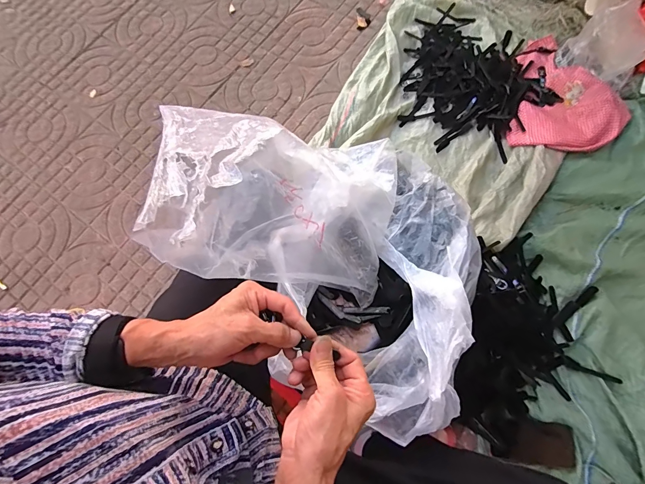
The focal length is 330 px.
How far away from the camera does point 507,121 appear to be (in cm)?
92.8

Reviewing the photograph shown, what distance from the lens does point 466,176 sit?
859mm

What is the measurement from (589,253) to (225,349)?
861 mm

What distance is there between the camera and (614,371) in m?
0.720

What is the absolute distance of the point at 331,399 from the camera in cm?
27.8

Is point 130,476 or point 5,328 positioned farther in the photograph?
point 5,328

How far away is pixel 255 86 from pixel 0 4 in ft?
3.409

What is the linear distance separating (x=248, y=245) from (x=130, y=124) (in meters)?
0.826

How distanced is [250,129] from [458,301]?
338 mm

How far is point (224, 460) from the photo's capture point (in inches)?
11.97

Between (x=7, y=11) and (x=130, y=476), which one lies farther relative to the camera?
(x=7, y=11)

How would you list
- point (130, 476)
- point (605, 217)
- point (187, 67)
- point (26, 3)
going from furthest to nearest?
point (26, 3)
point (187, 67)
point (605, 217)
point (130, 476)

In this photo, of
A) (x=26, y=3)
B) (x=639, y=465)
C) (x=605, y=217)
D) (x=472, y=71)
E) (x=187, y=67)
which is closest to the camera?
(x=639, y=465)

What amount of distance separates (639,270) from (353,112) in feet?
2.646

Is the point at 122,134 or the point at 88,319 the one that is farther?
the point at 122,134

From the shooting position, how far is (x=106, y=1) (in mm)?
1215

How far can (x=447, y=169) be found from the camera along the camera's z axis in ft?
2.993

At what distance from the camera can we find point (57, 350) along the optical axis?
28.8 cm

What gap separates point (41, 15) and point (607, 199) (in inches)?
73.69

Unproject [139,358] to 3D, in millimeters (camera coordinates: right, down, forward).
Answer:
(-164, 105, 300)

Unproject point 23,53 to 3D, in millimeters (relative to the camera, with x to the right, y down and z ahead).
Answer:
(-1014, -639, 1134)

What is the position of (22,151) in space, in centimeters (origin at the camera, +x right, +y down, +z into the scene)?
(-91.7, -27.6, 102.5)

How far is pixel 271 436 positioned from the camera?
1.168ft
